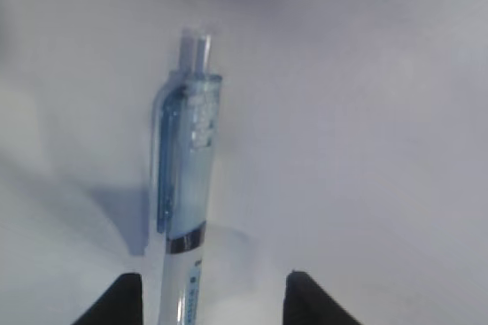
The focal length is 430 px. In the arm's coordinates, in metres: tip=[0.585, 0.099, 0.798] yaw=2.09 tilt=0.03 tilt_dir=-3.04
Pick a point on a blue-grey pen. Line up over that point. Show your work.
Blue-grey pen: at (188, 101)
Going straight down, the gripper lands at: (212, 270)
Gap right in the image ≈ -0.007 m
Gap up in the image ≈ 0.054 m
Image right, in the arm's axes = (cos(yaw), sin(yaw)) = (cos(2.09), sin(2.09)) = (-0.496, 0.868)
Image up, in the arm's axes = (-sin(yaw), cos(yaw)) = (-0.868, -0.496)
Move = gap right * image right + gap up * image up = -0.007 * (-0.496, 0.868) + 0.054 * (-0.868, -0.496) = (-0.043, -0.033) m
Goal = tip + move = (0.585, 0.099) + (-0.043, -0.033) = (0.542, 0.066) m
Distance to move = sqrt((-0.043)^2 + (-0.033)^2) = 0.054 m
Lined up already (within 0.02 m)? 0.054 >= 0.02, so no
